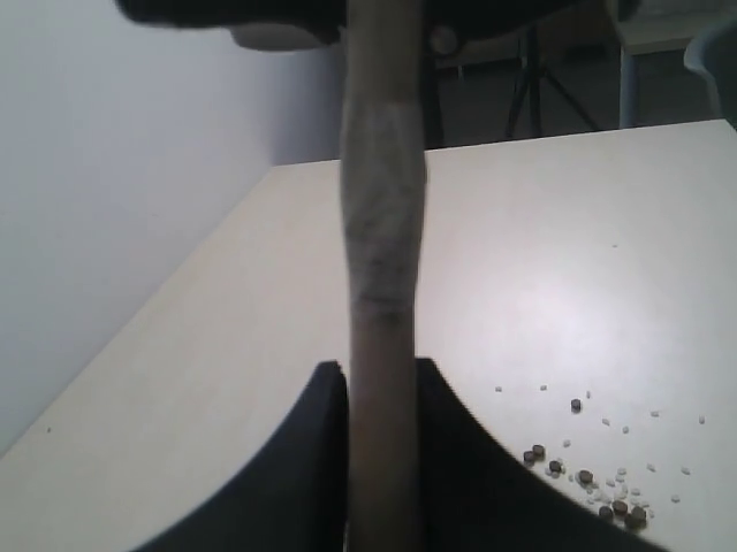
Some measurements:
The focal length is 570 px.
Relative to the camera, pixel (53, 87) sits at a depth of 54.6 cm.
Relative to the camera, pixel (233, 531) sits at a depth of 6.3 cm.
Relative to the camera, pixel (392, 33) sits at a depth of 8.2 cm.
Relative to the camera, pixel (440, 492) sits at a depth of 7.2 cm.
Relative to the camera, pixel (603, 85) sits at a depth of 277.1 cm.
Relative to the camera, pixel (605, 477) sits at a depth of 35.2 cm.
